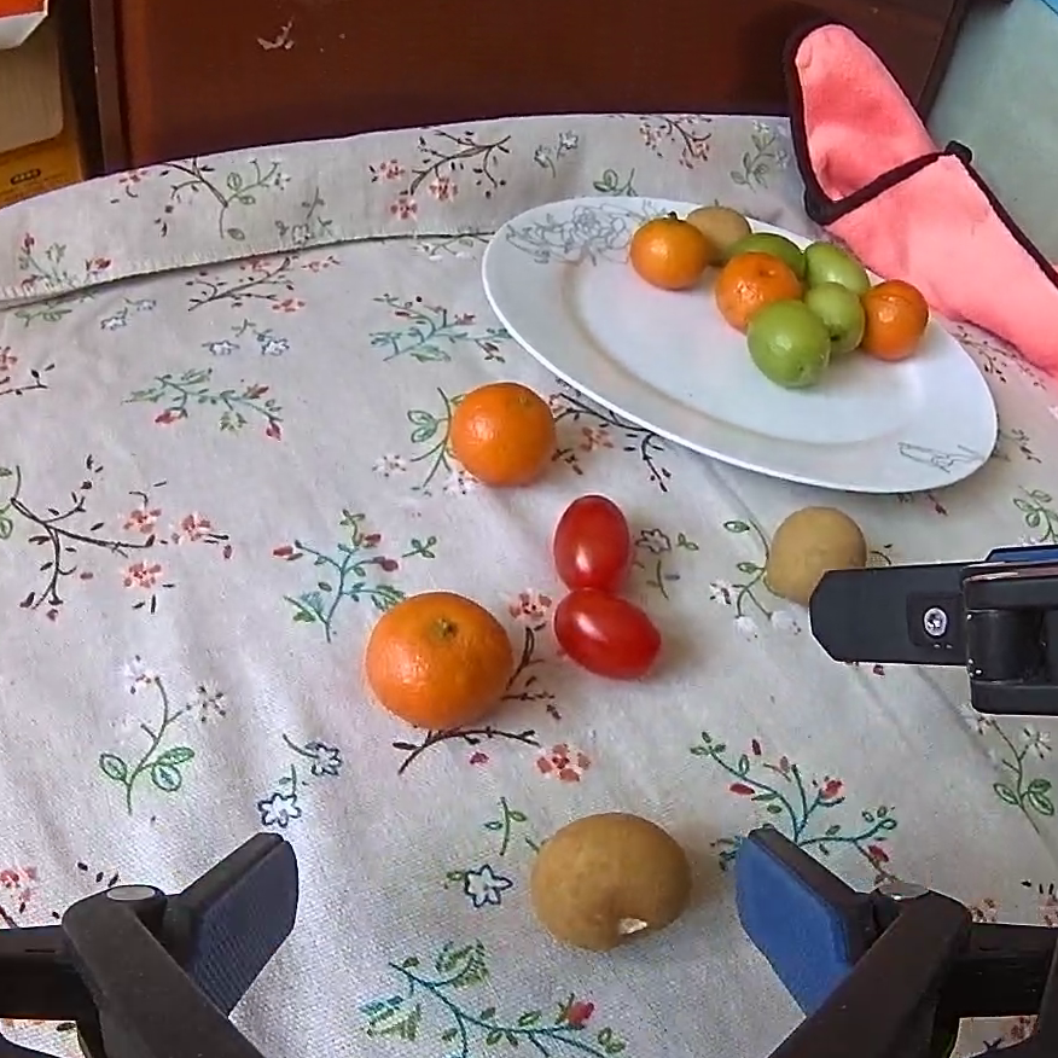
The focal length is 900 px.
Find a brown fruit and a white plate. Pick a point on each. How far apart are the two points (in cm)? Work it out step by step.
Brown fruit: pixel (609, 878), depth ≈ 16.5 cm
White plate: pixel (649, 354), depth ≈ 30.5 cm
Difference across the image ≈ 14.7 cm
Depth difference = 30.5 - 16.5 = 14.0 cm
Total distance = √(difference across the image² + depth difference²) = √(14.7² + 14.0²) = 20.3 cm
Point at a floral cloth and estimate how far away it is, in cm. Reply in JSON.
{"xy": [111, 469], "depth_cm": 24.4}
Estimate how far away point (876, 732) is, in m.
0.22
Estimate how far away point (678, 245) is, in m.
0.33
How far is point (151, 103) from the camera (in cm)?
30.0
